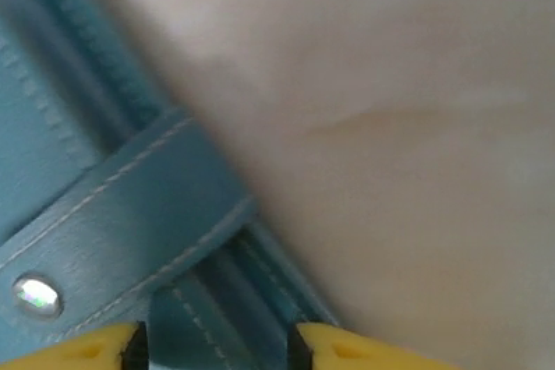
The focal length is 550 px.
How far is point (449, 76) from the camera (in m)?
0.077
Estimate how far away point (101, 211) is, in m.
0.089
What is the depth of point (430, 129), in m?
0.081
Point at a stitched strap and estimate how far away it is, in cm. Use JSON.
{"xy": [163, 201], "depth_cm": 8.7}
